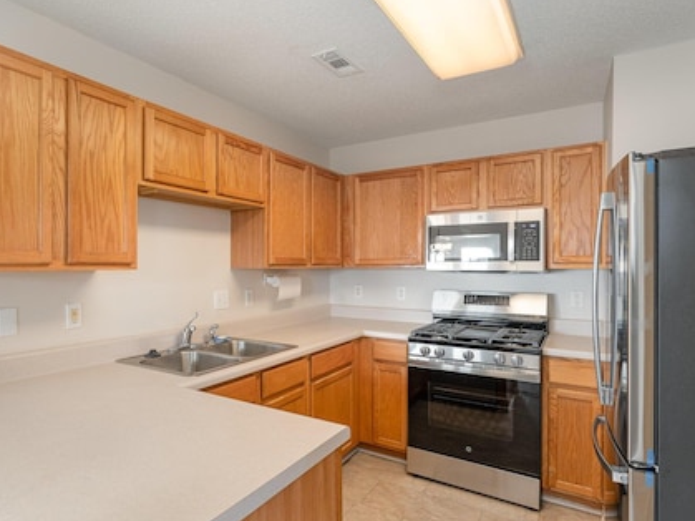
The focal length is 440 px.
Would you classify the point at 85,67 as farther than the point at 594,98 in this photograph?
No

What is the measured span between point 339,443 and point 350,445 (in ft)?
6.67

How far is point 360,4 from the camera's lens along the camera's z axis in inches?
73.2

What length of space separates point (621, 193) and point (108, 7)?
2101 mm

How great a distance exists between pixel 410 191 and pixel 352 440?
187 cm

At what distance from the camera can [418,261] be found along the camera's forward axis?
3.35 metres

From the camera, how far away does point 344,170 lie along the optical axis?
410 centimetres

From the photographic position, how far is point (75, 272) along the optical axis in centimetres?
191

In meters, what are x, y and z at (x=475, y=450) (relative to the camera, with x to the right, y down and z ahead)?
(0.75, 1.15, 2.75)

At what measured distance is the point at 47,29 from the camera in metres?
1.82

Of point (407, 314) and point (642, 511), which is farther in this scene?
point (407, 314)

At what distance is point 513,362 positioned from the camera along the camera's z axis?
2.65m

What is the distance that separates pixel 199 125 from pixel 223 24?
20.2 inches

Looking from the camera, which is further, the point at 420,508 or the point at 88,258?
the point at 420,508

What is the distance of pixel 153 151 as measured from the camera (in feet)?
6.53

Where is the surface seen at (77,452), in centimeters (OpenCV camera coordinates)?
(-68, 48, 103)

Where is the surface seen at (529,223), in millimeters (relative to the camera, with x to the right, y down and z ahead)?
(1149, -239, 2988)

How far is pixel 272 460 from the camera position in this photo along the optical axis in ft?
3.40

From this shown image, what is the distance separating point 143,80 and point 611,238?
7.57 feet

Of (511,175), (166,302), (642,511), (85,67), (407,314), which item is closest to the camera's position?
(642,511)

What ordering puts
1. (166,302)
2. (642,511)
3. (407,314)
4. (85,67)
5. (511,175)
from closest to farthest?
(642,511) → (85,67) → (166,302) → (511,175) → (407,314)

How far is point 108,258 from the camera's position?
1.78 m

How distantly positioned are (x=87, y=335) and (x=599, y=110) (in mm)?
3435
